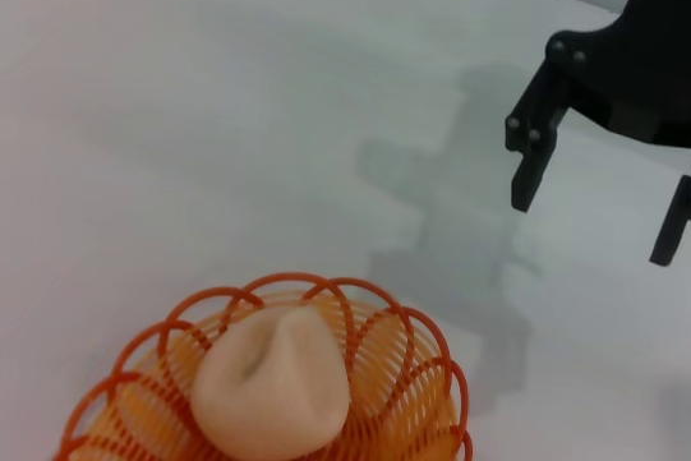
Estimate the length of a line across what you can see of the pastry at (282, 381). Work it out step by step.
Actual span ≈ 5.9 cm
Opposite edges: (194, 419), (341, 356)
Apparent span = sqrt((341 - 194)^2 + (419 - 356)^2) = 160 px
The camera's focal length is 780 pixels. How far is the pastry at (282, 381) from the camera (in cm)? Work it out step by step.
Depth = focal length * actual span / apparent span = 780 * 5.9 / 160 = 28.8 cm
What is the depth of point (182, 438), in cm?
29.2
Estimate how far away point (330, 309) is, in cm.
34.3
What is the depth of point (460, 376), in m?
0.317
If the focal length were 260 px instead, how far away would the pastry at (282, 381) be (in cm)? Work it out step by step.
Depth = focal length * actual span / apparent span = 260 * 5.9 / 160 = 9.6 cm
